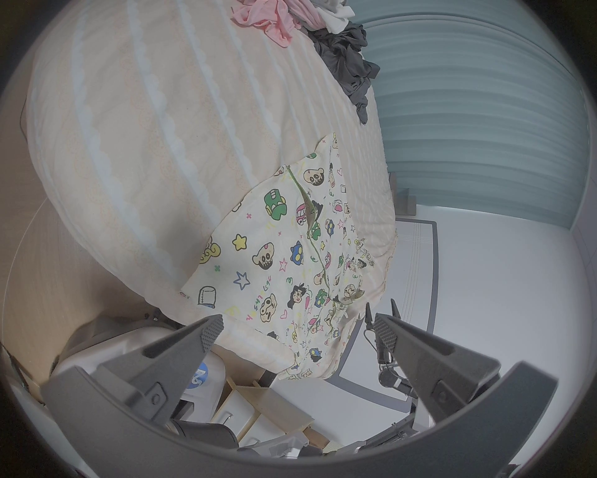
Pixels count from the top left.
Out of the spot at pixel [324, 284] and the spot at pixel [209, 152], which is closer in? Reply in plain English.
the spot at pixel [209, 152]

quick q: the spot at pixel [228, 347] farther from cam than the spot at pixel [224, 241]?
yep

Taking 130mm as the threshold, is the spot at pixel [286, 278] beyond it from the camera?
yep

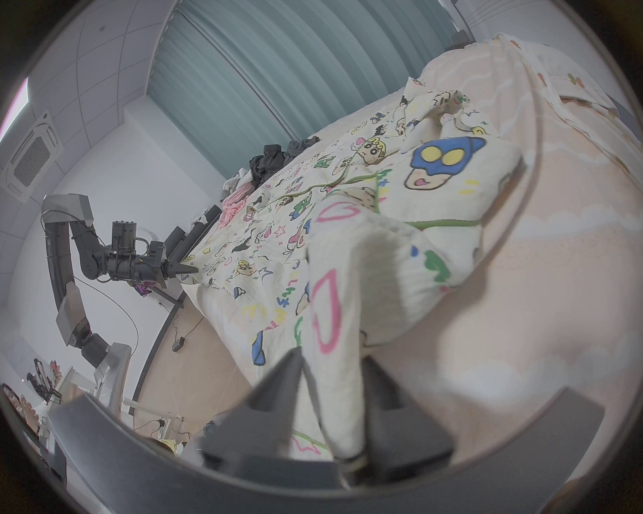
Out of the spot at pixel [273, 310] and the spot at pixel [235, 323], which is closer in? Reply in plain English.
the spot at pixel [273, 310]

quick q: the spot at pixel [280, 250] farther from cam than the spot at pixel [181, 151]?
nope

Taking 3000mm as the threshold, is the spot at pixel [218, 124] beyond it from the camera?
nope

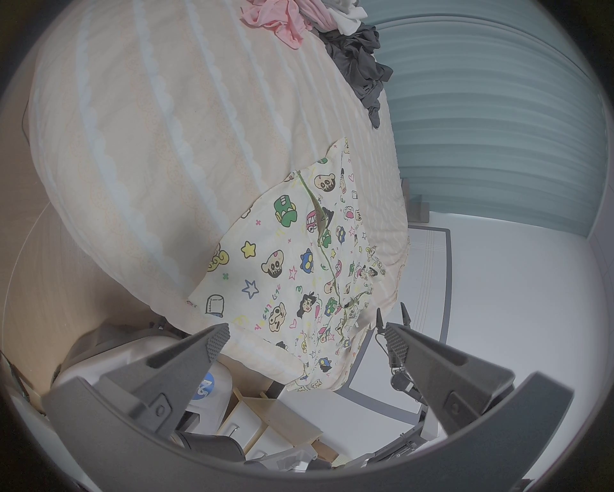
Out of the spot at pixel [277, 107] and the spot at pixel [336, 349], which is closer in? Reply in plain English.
the spot at pixel [277, 107]

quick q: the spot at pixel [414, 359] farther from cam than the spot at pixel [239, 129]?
nope

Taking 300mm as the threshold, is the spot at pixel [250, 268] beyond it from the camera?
nope

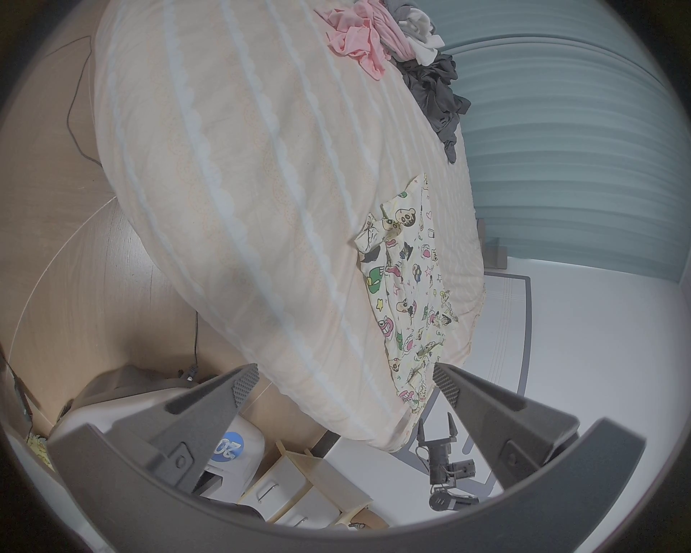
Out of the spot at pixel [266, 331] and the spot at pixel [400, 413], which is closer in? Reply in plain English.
the spot at pixel [266, 331]

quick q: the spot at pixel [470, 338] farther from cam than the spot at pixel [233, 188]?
yep

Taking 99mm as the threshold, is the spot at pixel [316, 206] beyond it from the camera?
yep

